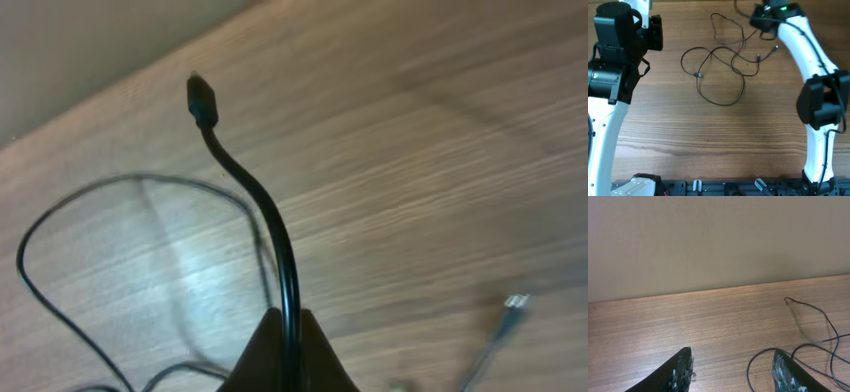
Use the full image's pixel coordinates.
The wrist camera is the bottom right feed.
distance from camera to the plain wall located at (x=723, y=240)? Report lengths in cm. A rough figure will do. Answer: 46 cm or so.
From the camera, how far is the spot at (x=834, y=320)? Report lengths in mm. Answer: It's about 472 mm away.
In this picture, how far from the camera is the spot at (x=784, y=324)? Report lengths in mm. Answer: Looks like 489 mm.
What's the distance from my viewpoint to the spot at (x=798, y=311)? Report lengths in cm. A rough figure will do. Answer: Depth: 51 cm.
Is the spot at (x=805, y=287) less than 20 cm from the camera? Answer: no
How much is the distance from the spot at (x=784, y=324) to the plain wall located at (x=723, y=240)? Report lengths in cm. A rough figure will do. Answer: Best guess: 29 cm.
